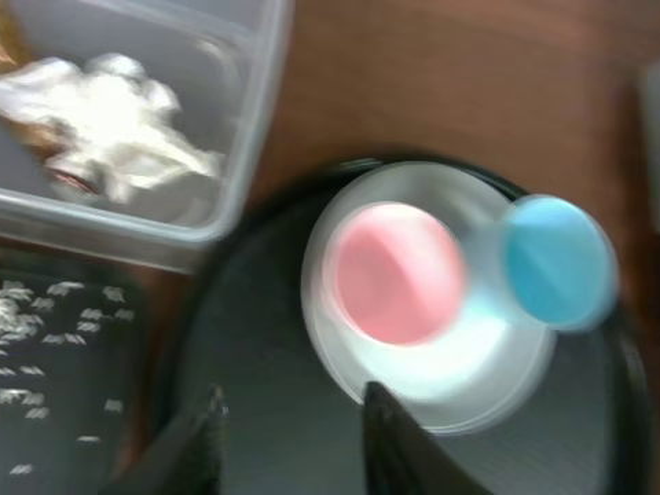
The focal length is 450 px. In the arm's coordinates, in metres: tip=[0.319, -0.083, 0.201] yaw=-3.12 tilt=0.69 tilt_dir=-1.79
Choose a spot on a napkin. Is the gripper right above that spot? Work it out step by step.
Napkin: at (117, 117)
Going straight down, the gripper lands at: (233, 364)
Gap right in the image ≈ -0.078 m
Gap up in the image ≈ 0.146 m
Image right, in the arm's axes = (cos(yaw), sin(yaw)) = (cos(-3.12), sin(-3.12)) = (-1.000, -0.022)
Image up, in the arm's axes = (-sin(yaw), cos(yaw)) = (0.022, -1.000)
Move = gap right × image right + gap up × image up = -0.078 × (-1.000, -0.022) + 0.146 × (0.022, -1.000) = (0.081, -0.144) m
Goal = tip + move = (0.319, -0.083) + (0.081, -0.144) = (0.400, -0.227) m
Distance to move = √(0.081² + (-0.144)²) = 0.165 m
Lined up (within 0.02 m)? 0.165 ≥ 0.02, so no
